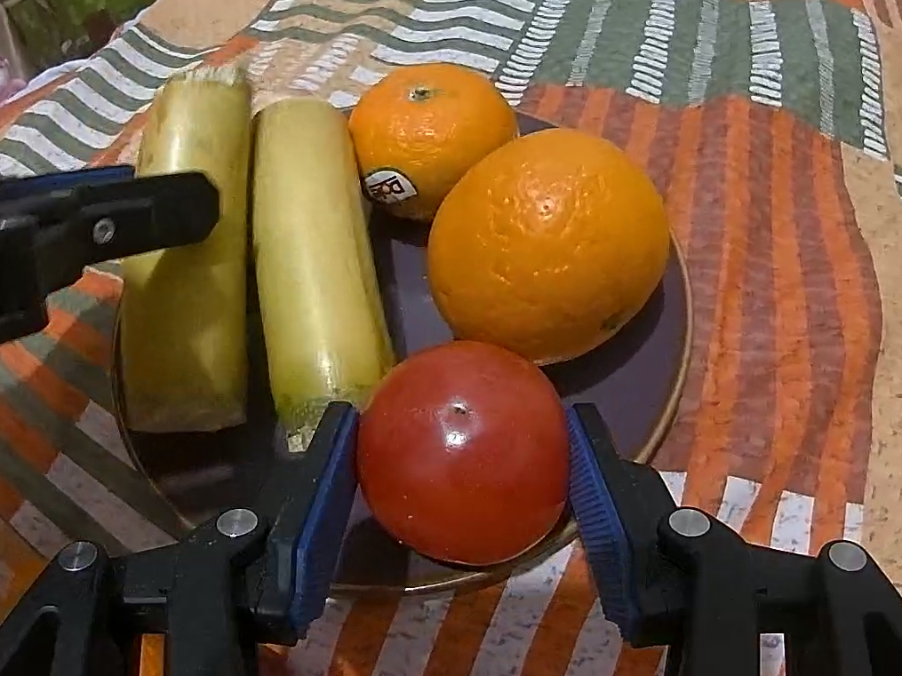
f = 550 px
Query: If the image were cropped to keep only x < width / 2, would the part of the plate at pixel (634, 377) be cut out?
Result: yes
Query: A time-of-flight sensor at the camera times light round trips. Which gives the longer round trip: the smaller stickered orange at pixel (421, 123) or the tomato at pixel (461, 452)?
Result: the smaller stickered orange
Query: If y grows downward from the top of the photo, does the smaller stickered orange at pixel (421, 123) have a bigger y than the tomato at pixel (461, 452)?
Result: no
